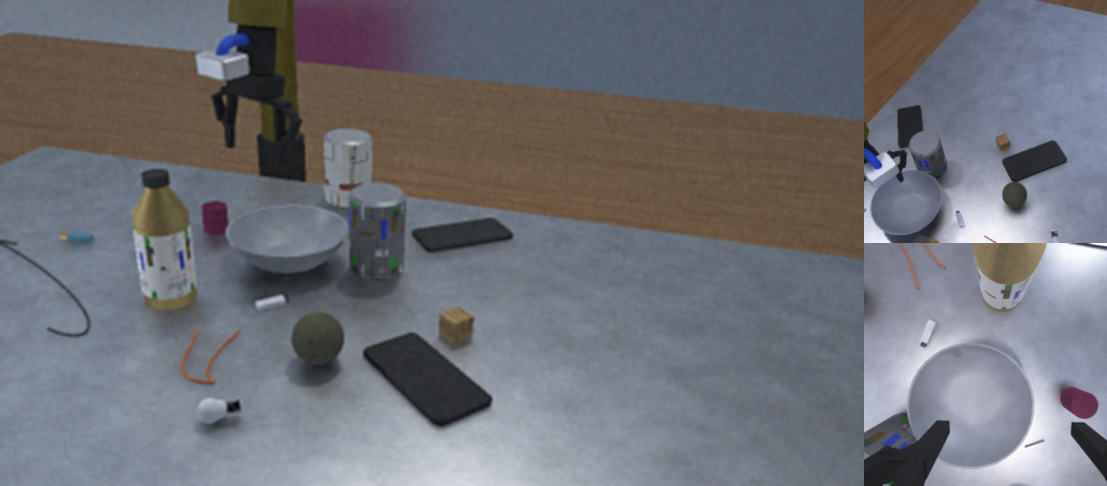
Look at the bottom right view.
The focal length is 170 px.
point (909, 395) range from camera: 21.9 cm
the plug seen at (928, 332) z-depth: 25.3 cm
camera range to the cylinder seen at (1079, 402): 21.6 cm
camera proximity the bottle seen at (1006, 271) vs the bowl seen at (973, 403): The bottle
